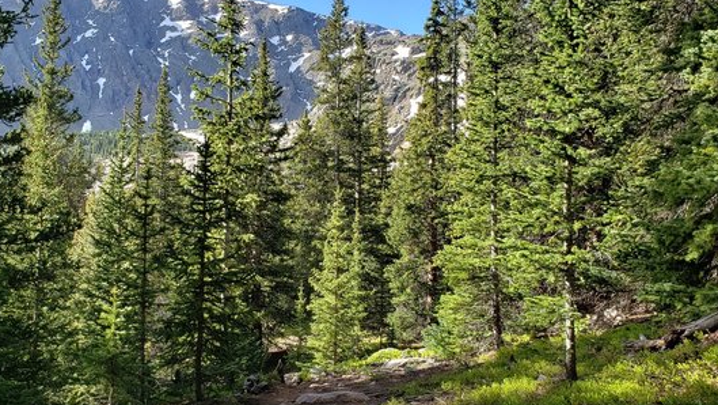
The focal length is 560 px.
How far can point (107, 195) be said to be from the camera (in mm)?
26413

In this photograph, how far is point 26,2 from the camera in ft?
48.4

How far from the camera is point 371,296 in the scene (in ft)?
122

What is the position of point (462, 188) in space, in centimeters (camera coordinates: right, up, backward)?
(387, 57, -2207)

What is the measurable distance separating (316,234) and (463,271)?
23.5 metres

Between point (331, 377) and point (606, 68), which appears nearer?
point (606, 68)

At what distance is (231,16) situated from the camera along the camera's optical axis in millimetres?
22891

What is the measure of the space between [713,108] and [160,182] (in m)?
41.3

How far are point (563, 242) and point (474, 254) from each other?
711cm

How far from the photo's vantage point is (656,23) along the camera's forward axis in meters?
13.0

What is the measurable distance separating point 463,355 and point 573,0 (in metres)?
13.4

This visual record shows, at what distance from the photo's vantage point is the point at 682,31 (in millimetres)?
12303

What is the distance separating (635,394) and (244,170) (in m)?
15.1

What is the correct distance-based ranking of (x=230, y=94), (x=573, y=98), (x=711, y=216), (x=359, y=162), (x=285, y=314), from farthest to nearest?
(x=359, y=162), (x=285, y=314), (x=230, y=94), (x=573, y=98), (x=711, y=216)

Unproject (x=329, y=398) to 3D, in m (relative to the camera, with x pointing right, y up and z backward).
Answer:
(-1.07, -6.64, -19.13)

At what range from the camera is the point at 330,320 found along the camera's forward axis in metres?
28.8

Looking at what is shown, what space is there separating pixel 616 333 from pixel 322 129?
1247 inches

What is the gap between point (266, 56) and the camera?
115 ft

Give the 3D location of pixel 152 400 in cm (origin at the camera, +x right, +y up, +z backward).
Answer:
(-736, -703, -1931)

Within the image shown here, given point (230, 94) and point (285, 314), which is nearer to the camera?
point (230, 94)

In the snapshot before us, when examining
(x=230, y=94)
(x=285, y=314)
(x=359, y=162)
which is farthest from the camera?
(x=359, y=162)

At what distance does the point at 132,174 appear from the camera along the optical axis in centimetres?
3581

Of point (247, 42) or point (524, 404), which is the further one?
point (247, 42)
